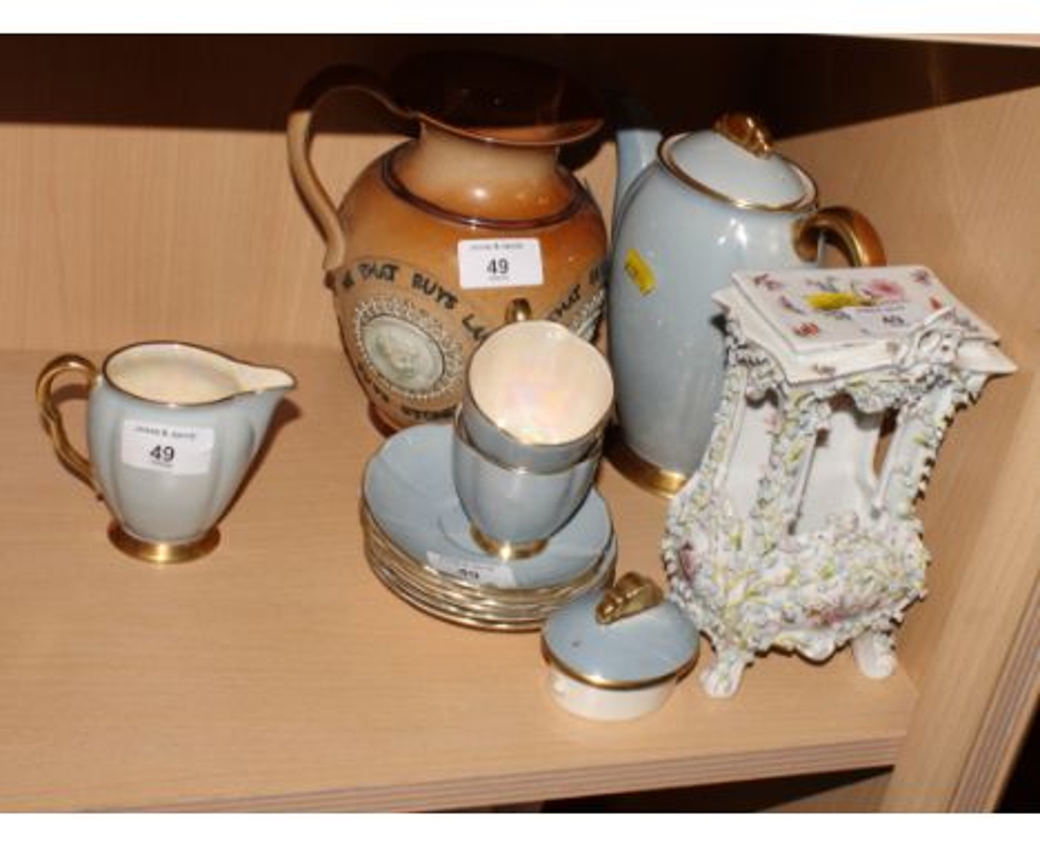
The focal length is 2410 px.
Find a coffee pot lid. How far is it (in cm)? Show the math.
Pixel: (738, 165)
Edge pixels: (665, 141), (814, 194)
Span in the image = √((814 - 665)² + (194 - 141)²) = 158 px
Actual span ≈ 7.4 cm
Distance from the camera = focal length × actual span / span in the image = 2410 × 7.4 / 158 = 112.9 cm
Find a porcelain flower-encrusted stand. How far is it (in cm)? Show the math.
Pixel: (814, 463)
Edge pixels: (730, 694), (890, 272)
Span in the image = √((890 - 730)² + (694 - 272)²) = 451 px
Actual span ≈ 20.0 cm
Distance from the camera = focal length × actual span / span in the image = 2410 × 20.0 / 451 = 106.9 cm
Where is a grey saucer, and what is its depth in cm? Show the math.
Pixel: (445, 523)
Edge pixels: (365, 474), (590, 567)
Span in the image = √((590 - 365)² + (567 - 474)²) = 243 px
Actual span ≈ 11.6 cm
Distance from the camera = focal length × actual span / span in the image = 2410 × 11.6 / 243 = 115.0 cm
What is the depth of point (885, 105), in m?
1.139
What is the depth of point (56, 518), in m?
1.138
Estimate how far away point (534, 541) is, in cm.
113.3
